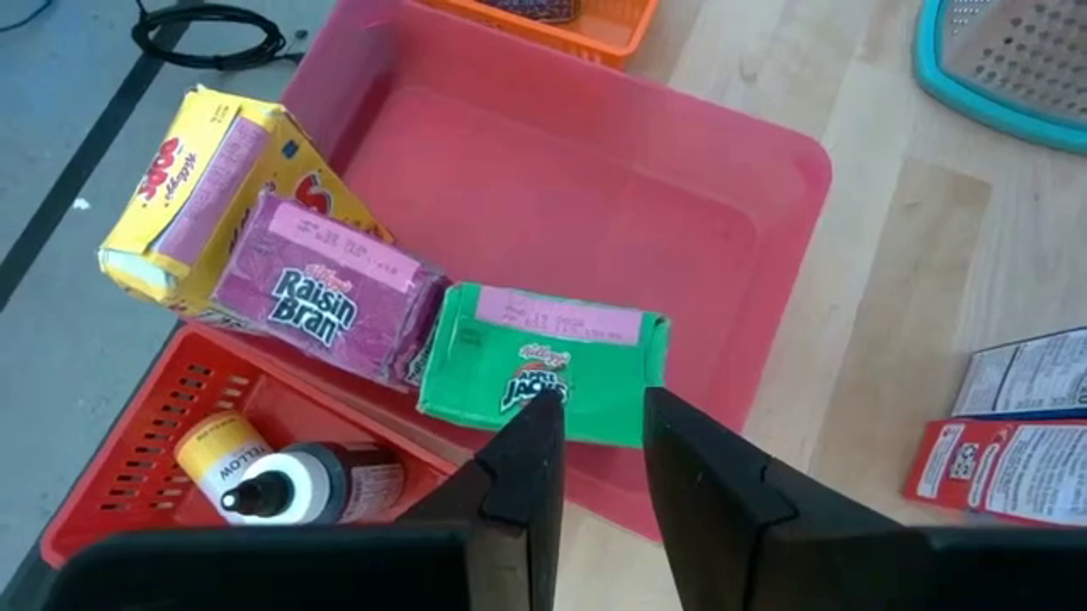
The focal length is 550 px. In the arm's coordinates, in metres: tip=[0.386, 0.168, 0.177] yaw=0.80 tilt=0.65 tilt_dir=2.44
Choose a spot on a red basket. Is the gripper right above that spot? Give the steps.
Red basket: at (133, 493)
Spot straight below the gripper: (592, 431)
Gap right in the image: about -0.211 m
Gap up in the image: about -0.021 m
Image right, in the arm's axes = (cos(yaw), sin(yaw)) = (cos(0.80), sin(0.80)) = (0.697, 0.717)
Image up, in the arm's axes = (-sin(yaw), cos(yaw)) = (-0.717, 0.697)
Move = gap right * image right + gap up * image up = -0.211 * (0.697, 0.717) + (-0.021) * (-0.717, 0.697) = (-0.132, -0.166) m
Goal = tip + move = (0.386, 0.168) + (-0.132, -0.166) = (0.254, 0.002) m
Length of the move = sqrt((-0.132)^2 + (-0.166)^2) = 0.212 m
Lined up (within 0.02 m)? 0.212 >= 0.02, so no
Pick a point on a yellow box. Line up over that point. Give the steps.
Yellow box: at (235, 151)
Spot straight below the gripper: (592, 431)
Gap right in the image: about -0.119 m
Gap up in the image: about 0.092 m
Image right, in the arm's axes = (cos(yaw), sin(yaw)) = (cos(0.80), sin(0.80)) = (0.697, 0.717)
Image up, in the arm's axes = (-sin(yaw), cos(yaw)) = (-0.717, 0.697)
Move = gap right * image right + gap up * image up = -0.119 * (0.697, 0.717) + 0.092 * (-0.717, 0.697) = (-0.149, -0.021) m
Goal = tip + move = (0.386, 0.168) + (-0.149, -0.021) = (0.237, 0.147) m
Length of the move = sqrt((-0.149)^2 + (-0.021)^2) = 0.150 m
Lined up already (within 0.02 m)? 0.150 >= 0.02, so no
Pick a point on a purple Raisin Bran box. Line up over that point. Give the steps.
Purple Raisin Bran box: at (323, 285)
Spot straight below the gripper: (592, 431)
Gap right in the image: about -0.086 m
Gap up in the image: about 0.046 m
Image right, in the arm's axes = (cos(yaw), sin(yaw)) = (cos(0.80), sin(0.80)) = (0.697, 0.717)
Image up, in the arm's axes = (-sin(yaw), cos(yaw)) = (-0.717, 0.697)
Move = gap right * image right + gap up * image up = -0.086 * (0.697, 0.717) + 0.046 * (-0.717, 0.697) = (-0.093, -0.030) m
Goal = tip + move = (0.386, 0.168) + (-0.093, -0.030) = (0.293, 0.138) m
Length of the move = sqrt((-0.093)^2 + (-0.030)^2) = 0.098 m
Lined up already (within 0.02 m)? 0.098 >= 0.02, so no
